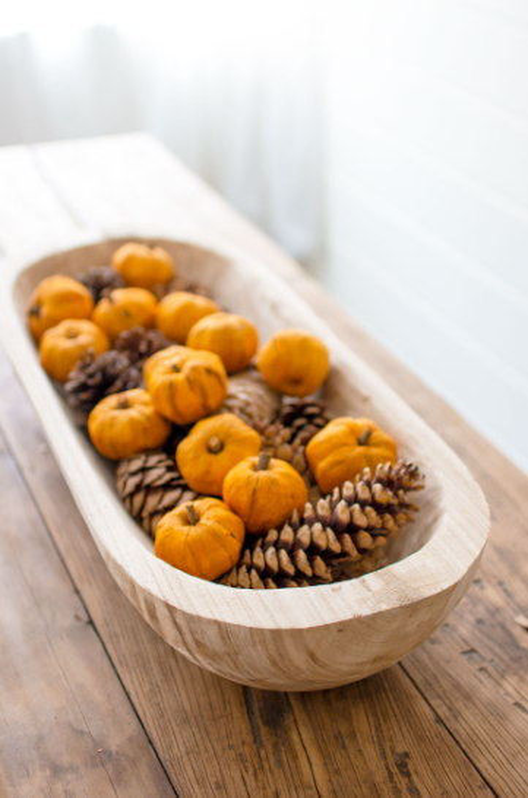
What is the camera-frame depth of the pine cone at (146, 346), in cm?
89.0
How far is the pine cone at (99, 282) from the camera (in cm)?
98.3
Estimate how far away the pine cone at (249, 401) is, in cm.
79.7
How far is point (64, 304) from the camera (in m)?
0.91
